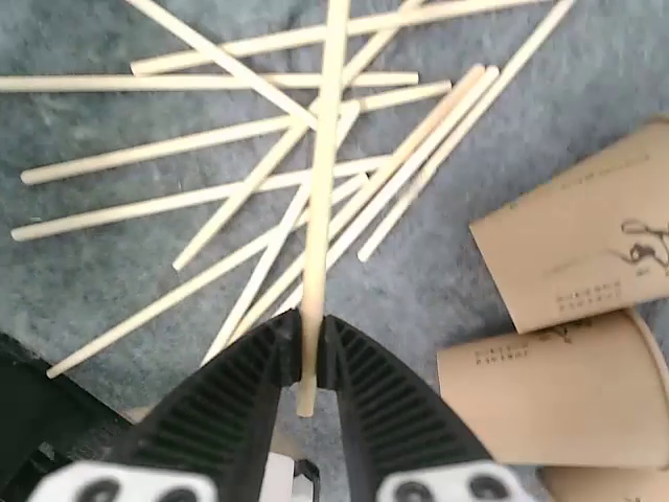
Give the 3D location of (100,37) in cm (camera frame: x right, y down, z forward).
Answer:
(-10.0, -9.1, 20.8)

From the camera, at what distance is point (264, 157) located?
217 mm

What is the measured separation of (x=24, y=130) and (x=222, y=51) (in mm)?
97

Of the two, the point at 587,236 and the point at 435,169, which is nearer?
the point at 587,236

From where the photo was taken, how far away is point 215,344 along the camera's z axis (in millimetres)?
246

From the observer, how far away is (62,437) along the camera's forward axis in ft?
0.819

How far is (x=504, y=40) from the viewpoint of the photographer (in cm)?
20.5

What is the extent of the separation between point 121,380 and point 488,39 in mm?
250

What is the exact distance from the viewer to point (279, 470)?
0.264 metres

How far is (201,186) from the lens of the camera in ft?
0.734

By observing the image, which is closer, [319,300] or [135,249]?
[319,300]

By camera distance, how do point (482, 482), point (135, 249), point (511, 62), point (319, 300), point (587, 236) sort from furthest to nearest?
point (135, 249)
point (511, 62)
point (587, 236)
point (319, 300)
point (482, 482)

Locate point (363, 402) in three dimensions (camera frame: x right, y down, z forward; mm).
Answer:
(7, 31, 96)

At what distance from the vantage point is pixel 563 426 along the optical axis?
19.9cm

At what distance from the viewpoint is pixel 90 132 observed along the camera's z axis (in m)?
0.216

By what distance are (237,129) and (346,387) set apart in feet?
0.478

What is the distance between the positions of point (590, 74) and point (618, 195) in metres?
0.070

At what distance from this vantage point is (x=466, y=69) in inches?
8.23

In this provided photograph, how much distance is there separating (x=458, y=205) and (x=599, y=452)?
12.1cm

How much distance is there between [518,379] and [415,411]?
136 mm

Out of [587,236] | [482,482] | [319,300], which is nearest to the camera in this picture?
[482,482]

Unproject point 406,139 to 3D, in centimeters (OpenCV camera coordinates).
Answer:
(3.5, -4.8, 21.5)

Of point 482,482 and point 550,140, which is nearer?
point 482,482
